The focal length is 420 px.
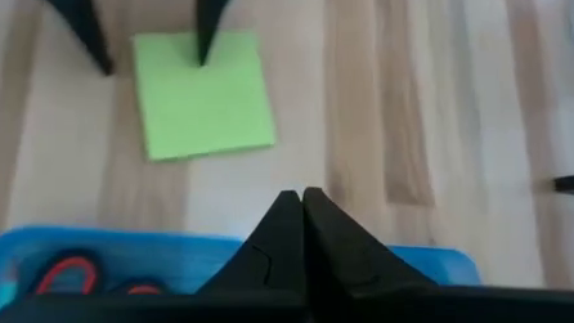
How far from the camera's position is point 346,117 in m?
0.287

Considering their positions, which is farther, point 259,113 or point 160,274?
point 259,113

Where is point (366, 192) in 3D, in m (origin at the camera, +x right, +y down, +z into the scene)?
(0.051, 0.020, 0.281)

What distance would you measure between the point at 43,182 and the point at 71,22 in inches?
3.27

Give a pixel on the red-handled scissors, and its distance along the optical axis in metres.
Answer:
[68,277], 0.200 metres

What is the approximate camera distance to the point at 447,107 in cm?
32.3

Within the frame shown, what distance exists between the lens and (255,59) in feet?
0.875

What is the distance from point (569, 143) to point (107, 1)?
14.69 inches

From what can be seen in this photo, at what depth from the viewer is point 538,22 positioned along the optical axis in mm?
384

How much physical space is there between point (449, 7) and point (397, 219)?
0.610 feet

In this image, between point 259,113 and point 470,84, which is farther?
point 470,84

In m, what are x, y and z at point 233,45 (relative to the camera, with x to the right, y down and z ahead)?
(-0.034, -0.074, 0.263)

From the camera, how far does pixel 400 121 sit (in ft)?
0.997

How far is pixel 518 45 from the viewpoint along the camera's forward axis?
367 millimetres

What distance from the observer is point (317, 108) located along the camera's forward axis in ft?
0.919

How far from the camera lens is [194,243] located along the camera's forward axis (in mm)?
202

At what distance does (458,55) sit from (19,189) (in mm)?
319

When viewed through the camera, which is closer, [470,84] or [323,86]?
[323,86]
